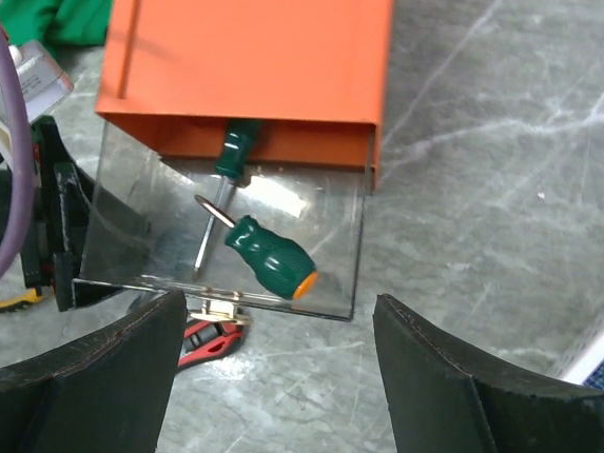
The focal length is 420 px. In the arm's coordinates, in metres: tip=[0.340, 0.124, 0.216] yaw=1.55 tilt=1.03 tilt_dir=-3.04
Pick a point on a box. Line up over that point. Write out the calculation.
Box: pixel (252, 63)
Going straight down, the gripper lands at: (334, 305)
Error right in the image ≈ -0.028 m
Error up in the image ≈ 0.129 m
Image right, in the arm's axes = (cos(yaw), sin(yaw)) = (cos(1.55), sin(1.55)) = (0.021, 1.000)
Image up, in the arm's axes = (-sin(yaw), cos(yaw)) = (-1.000, 0.021)
Move = error right × image right + error up × image up = -0.028 × (0.021, 1.000) + 0.129 × (-1.000, 0.021) = (-0.130, -0.025) m
Goal = tip + move = (0.340, 0.124) + (-0.130, -0.025) = (0.210, 0.099) m
Distance to move = √((-0.130)² + (-0.025)²) = 0.132 m
Lined up already (within 0.02 m)? 0.132 ≥ 0.02, so no
